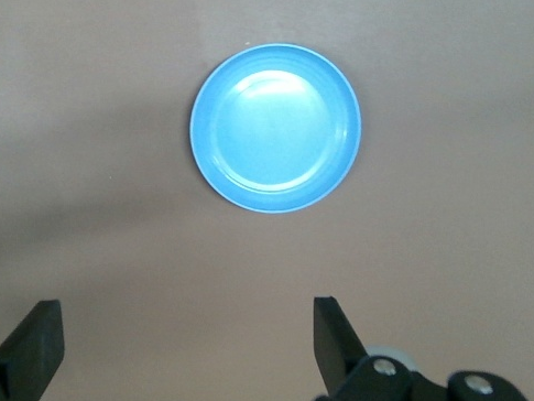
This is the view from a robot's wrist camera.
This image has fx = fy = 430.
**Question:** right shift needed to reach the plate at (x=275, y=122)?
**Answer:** Yep.

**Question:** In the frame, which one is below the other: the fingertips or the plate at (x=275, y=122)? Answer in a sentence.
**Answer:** In the frame, the fingertips are below the plate at (x=275, y=122).

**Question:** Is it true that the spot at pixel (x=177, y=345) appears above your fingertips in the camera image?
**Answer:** Nope.

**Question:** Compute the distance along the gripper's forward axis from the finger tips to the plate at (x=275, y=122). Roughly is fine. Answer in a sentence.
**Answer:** In the gripper's forward direction, the gap from the tips to the plate at (x=275, y=122) measures 0.35 meters.

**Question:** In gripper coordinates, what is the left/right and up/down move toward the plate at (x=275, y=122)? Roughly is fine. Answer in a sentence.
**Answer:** To center the plate at (x=275, y=122) on the tool axis, the gripper moves 0.09 meters to the right and 0.05 meters up.

